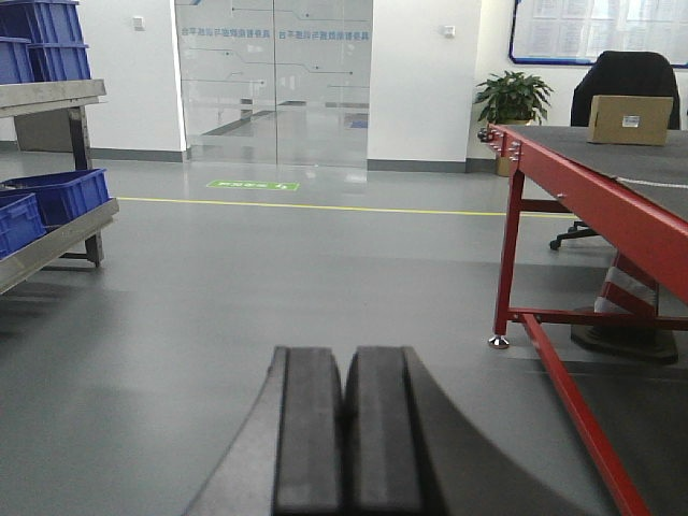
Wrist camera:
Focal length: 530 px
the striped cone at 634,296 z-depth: 1.88 meters.
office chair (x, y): 629,75
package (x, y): 631,119
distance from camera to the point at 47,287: 2.41 meters.
